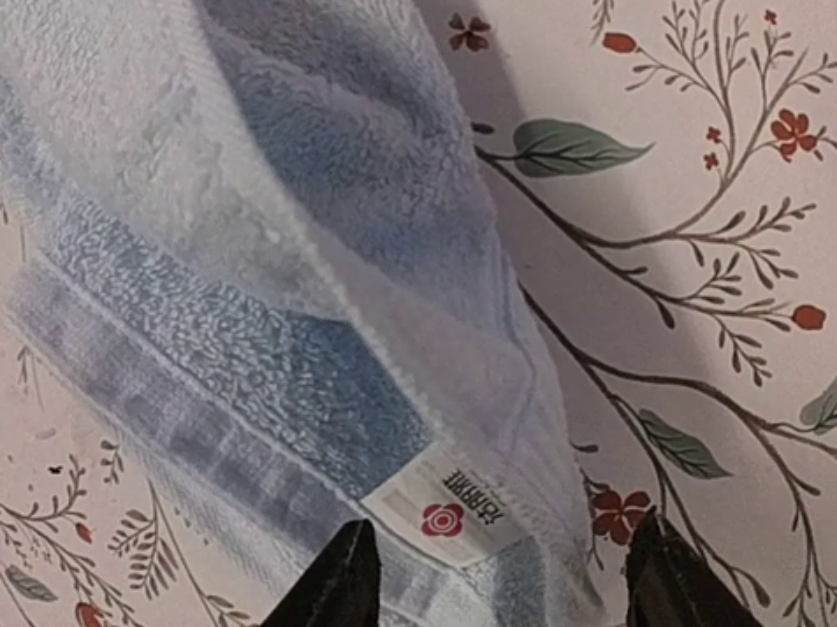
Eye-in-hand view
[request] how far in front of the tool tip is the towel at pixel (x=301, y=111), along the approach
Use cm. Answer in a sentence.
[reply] The forward distance from the fingertips along the tool axis to the towel at pixel (x=301, y=111) is 4.4 centimeters.
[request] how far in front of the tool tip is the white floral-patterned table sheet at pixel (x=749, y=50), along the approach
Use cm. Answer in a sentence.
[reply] The forward distance from the fingertips along the tool axis to the white floral-patterned table sheet at pixel (x=749, y=50) is 8.7 centimeters.
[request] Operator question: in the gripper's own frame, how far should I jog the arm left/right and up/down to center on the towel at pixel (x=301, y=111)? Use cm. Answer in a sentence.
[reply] To center the towel at pixel (x=301, y=111) on the tool axis, the gripper moves 3.8 centimeters to the left and 6.4 centimeters up.
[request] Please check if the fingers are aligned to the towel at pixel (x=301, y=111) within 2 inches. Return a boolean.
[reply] false
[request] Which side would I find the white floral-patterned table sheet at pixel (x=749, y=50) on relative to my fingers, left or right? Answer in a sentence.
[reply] The side of the gripper that the white floral-patterned table sheet at pixel (x=749, y=50) is on is the right.
